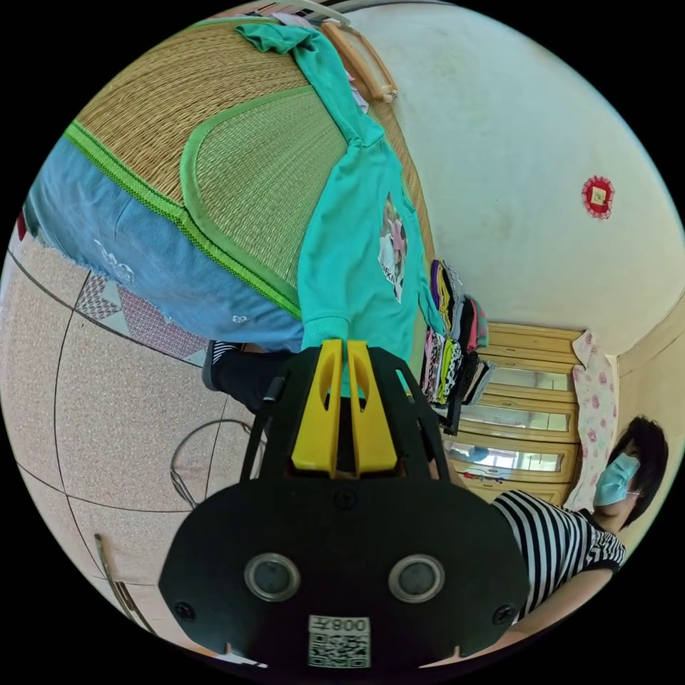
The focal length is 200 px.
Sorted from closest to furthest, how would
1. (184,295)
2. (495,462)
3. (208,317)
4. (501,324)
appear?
(184,295)
(208,317)
(495,462)
(501,324)

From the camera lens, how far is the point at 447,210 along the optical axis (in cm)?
119.6

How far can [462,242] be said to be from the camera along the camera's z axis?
1.426 meters

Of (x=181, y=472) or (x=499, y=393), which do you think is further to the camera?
(x=499, y=393)

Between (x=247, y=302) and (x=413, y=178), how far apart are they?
1.304 m

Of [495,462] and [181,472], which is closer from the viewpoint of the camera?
[181,472]

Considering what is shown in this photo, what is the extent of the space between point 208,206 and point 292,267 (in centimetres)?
16.3

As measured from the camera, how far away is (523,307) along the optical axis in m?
1.841

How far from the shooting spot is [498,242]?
1.254m

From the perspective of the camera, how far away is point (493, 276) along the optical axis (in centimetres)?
163.7

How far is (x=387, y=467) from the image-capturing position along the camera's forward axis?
2.44 inches

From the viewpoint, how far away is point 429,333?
4.843 ft

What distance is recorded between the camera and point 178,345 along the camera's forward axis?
722 millimetres

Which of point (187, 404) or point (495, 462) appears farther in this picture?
point (495, 462)

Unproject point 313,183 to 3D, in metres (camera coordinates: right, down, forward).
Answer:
(-0.061, -0.327, 0.313)

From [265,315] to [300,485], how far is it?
323mm

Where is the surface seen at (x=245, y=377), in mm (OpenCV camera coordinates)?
(-312, 88, 585)

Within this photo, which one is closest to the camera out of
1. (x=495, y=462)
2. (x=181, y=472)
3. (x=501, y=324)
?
(x=181, y=472)

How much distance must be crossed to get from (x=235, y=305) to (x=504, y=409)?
9.204 ft

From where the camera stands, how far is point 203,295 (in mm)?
258

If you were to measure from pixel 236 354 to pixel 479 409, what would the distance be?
2.592 m

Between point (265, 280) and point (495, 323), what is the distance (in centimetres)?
298.8

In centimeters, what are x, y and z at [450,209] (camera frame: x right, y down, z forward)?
(80.2, -106.3, 117.5)
